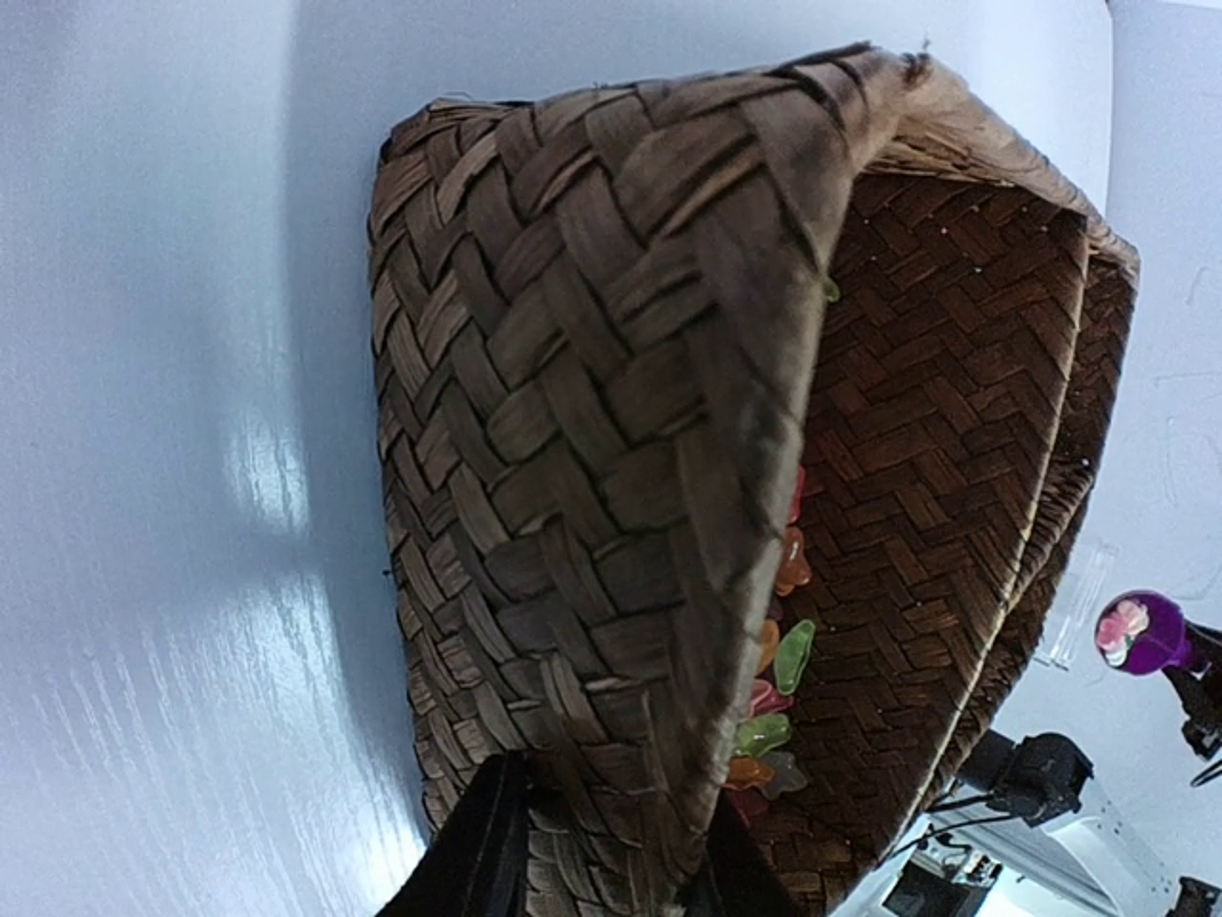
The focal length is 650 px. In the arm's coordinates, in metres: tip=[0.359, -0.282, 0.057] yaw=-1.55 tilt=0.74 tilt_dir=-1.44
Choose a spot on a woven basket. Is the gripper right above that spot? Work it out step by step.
Woven basket: at (600, 266)
Going straight down, the gripper lands at: (433, 642)
Gap right in the image ≈ -0.001 m
Gap up in the image ≈ 0.076 m
Image right, in the arm's axes = (cos(yaw), sin(yaw)) = (cos(-1.55), sin(-1.55)) = (0.021, -1.000)
Image up, in the arm's axes = (-sin(yaw), cos(yaw)) = (1.000, 0.021)
Move = gap right × image right + gap up × image up = -0.001 × (0.021, -1.000) + 0.076 × (1.000, 0.021) = (0.076, 0.003) m
Goal = tip + move = (0.359, -0.282) + (0.076, 0.003) = (0.435, -0.279) m
Distance to move = √(0.076² + 0.003²) = 0.076 m
Lined up (within 0.02 m)? 0.076 ≥ 0.02, so no
